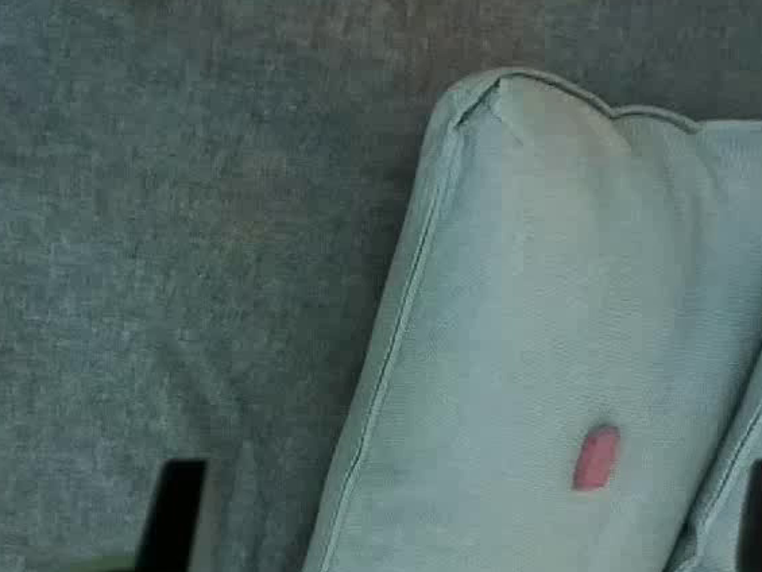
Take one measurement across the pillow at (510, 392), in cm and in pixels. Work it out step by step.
Actual size ≈ 27.8 cm
Opposite edges: (368, 351), (713, 451)
Size in the image = √((713 - 368)² + (451 - 351)²) = 359 px
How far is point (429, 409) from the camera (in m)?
0.716
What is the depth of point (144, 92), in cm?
70.9
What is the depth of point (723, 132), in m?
0.722
